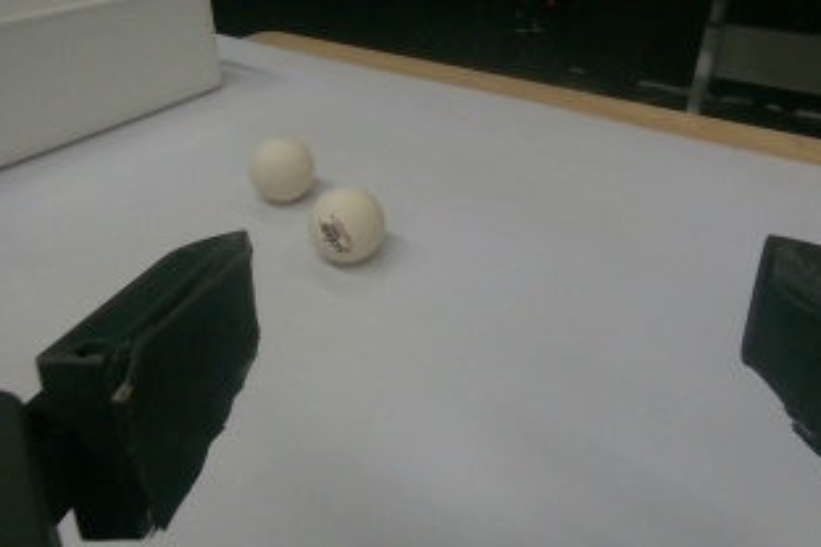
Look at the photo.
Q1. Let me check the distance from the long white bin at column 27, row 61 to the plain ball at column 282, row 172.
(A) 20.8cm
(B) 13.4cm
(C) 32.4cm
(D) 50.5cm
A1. (A)

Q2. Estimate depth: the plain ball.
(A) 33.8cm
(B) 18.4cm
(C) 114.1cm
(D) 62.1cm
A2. (A)

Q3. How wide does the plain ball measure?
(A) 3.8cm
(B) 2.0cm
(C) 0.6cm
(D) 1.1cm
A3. (A)

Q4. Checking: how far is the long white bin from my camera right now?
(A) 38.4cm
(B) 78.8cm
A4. (A)

